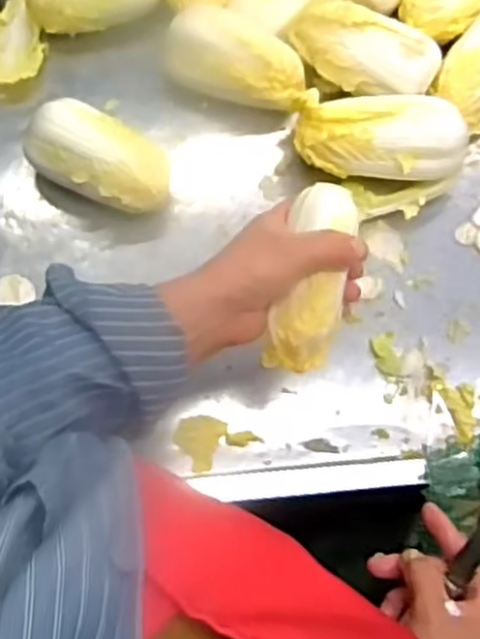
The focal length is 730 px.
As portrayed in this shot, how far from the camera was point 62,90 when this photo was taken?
2.207ft

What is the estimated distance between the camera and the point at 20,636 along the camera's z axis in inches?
7.43

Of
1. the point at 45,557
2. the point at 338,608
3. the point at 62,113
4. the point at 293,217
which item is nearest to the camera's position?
the point at 45,557

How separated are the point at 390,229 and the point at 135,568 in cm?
48.5

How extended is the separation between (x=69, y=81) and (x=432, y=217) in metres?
0.364

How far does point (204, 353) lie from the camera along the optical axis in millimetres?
451

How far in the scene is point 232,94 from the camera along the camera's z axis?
65.1 centimetres

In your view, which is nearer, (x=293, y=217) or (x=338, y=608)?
(x=338, y=608)

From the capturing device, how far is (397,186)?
67.2 cm

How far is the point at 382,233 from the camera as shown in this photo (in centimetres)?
66.8

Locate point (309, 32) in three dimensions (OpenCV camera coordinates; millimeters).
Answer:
(63, -265, 661)

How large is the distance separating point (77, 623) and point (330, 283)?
0.311 metres

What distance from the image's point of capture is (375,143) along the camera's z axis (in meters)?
0.626

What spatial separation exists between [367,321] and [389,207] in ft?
0.346

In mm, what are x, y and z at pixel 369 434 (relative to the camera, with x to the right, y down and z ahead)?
(101, 89, 607)

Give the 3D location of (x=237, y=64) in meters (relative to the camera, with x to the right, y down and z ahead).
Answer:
(-0.002, -0.228, 0.637)

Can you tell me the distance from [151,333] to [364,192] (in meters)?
0.322

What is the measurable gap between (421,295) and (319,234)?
0.703 ft

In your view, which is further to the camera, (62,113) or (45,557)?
(62,113)

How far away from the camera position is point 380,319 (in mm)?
637

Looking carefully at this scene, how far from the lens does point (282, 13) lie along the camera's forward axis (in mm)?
684

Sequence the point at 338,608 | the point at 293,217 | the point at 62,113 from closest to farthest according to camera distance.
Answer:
the point at 338,608, the point at 293,217, the point at 62,113

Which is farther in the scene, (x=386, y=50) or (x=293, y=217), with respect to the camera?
(x=386, y=50)
